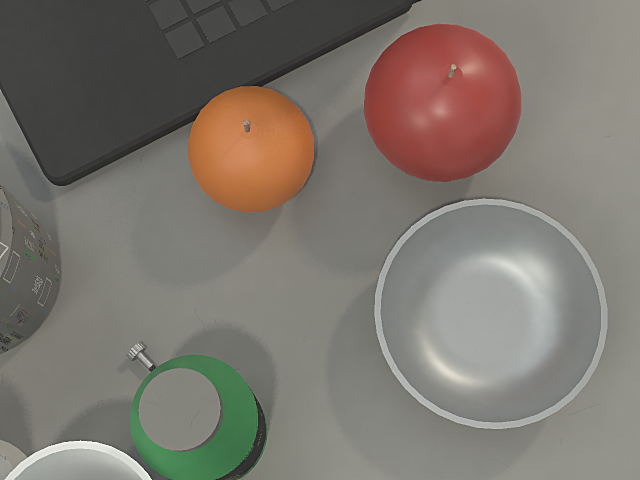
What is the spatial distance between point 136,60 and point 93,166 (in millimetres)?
62

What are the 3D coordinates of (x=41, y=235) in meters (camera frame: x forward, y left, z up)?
(0.512, 0.135, 0.002)

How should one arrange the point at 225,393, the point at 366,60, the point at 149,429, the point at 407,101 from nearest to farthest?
the point at 149,429, the point at 225,393, the point at 407,101, the point at 366,60

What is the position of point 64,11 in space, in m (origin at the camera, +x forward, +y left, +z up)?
(0.565, 0.137, 0.123)

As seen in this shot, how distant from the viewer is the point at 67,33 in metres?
0.562

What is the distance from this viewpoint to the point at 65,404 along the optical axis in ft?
1.730

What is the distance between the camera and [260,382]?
53.0 centimetres

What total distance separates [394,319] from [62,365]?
0.169m

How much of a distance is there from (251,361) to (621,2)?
28.2 cm

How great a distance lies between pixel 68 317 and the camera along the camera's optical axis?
538 mm

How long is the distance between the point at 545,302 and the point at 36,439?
26.4 centimetres

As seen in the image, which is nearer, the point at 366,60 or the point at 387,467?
the point at 387,467

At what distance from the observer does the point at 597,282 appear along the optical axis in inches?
20.12

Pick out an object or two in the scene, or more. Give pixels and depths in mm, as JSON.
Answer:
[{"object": "bowl", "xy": [490, 313], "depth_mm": 535}, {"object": "bottle", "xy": [198, 420], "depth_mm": 385}]

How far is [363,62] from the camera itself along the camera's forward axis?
571 millimetres

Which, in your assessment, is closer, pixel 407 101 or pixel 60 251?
pixel 407 101

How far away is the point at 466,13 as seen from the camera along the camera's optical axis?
578 millimetres

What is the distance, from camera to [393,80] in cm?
50.0
